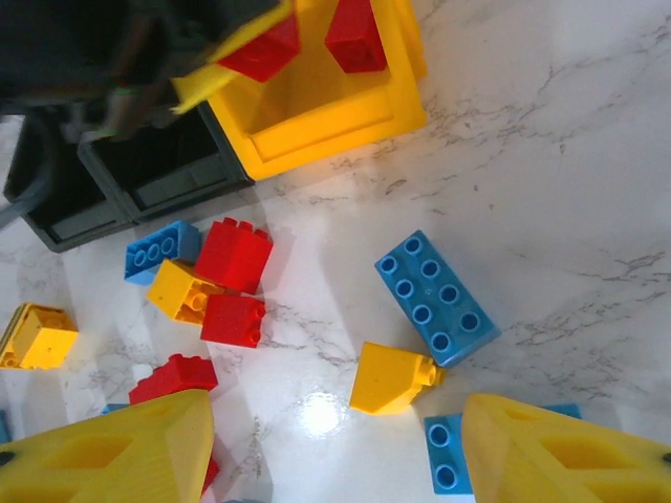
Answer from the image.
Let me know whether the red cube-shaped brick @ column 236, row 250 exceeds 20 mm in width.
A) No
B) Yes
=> B) Yes
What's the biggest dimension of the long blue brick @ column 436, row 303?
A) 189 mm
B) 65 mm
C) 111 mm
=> B) 65 mm
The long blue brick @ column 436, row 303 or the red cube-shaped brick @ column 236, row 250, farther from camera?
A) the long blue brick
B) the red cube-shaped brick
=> B) the red cube-shaped brick
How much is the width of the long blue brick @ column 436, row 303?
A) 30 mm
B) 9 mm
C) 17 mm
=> A) 30 mm
